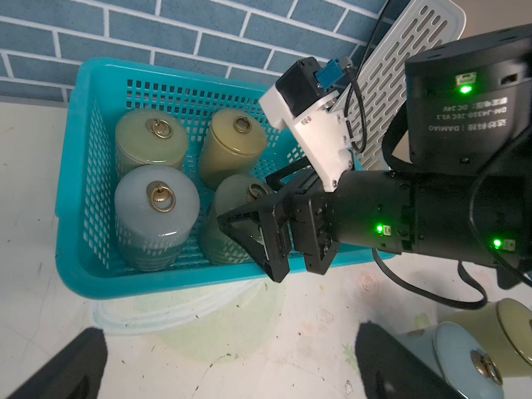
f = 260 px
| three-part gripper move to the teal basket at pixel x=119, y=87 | left by 140 millimetres, up by 34 millimetres and forward by 283 millimetres |
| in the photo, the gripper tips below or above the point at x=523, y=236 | below |
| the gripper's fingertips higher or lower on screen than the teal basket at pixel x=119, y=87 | lower |
